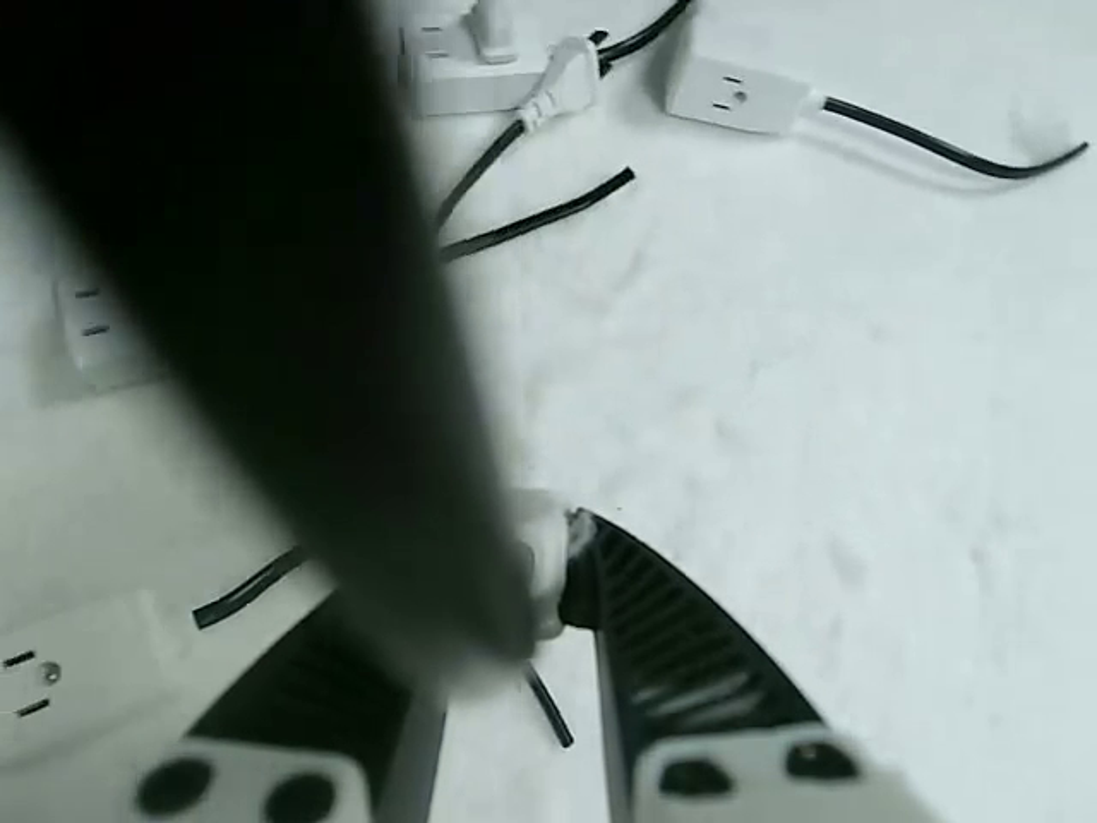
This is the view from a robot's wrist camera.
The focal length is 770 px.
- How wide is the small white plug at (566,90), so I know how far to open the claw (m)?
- 0.021 m
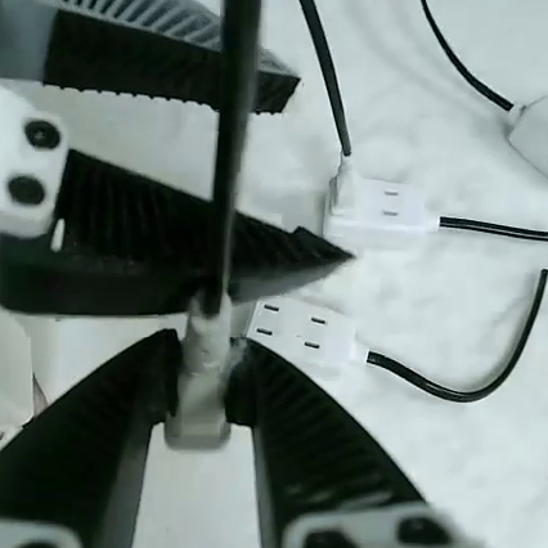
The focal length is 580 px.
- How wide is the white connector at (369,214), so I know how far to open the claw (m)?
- 0.051 m
